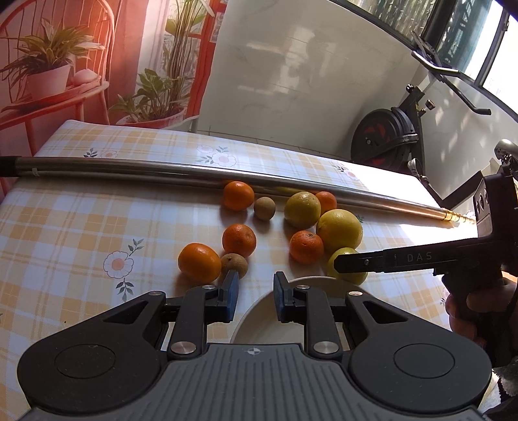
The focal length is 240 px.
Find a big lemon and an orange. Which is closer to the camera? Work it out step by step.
Big lemon: pixel (339, 228), depth ≈ 26.7 cm
Orange: pixel (238, 240), depth ≈ 23.5 cm
Depths: 23.5 < 26.7
Answer: orange
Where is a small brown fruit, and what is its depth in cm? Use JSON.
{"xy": [230, 262], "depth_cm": 22.4}
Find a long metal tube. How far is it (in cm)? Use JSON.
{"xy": [128, 170], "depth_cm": 26.7}
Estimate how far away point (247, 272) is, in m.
0.25
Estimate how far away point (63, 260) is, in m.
0.18
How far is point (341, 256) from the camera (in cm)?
22.3
